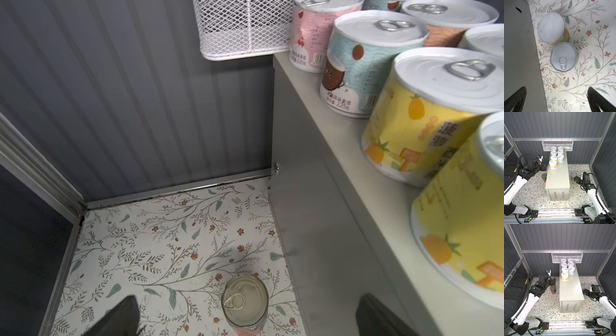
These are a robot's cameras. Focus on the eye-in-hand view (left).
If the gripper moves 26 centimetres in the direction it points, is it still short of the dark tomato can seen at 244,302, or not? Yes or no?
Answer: No
